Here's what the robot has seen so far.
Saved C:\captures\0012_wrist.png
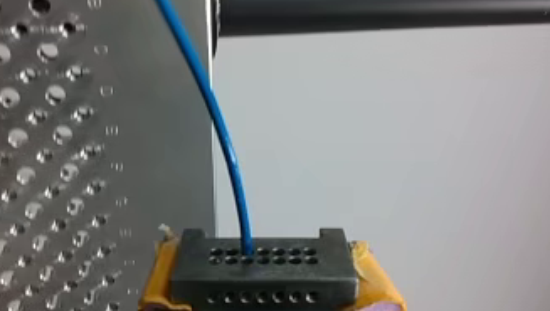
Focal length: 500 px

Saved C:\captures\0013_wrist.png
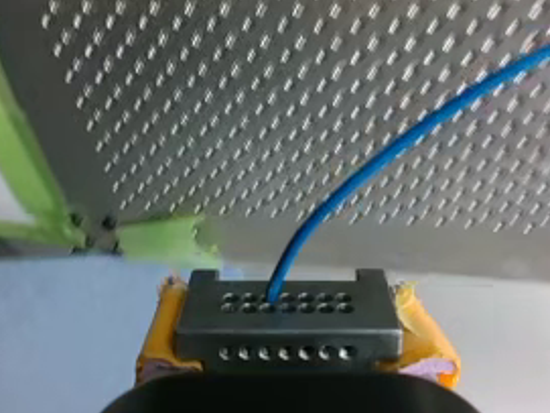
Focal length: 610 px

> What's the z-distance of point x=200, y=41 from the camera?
14.1 inches
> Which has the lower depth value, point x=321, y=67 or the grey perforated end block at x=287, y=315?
the grey perforated end block at x=287, y=315
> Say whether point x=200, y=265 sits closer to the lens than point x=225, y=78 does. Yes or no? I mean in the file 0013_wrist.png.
no
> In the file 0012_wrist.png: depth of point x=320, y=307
4.2 inches
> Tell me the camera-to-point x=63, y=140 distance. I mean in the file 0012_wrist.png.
9.5 inches
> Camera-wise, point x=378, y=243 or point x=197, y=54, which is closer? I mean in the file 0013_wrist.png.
point x=197, y=54
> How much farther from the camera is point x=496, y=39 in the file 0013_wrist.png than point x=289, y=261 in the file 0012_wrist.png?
8.3 inches
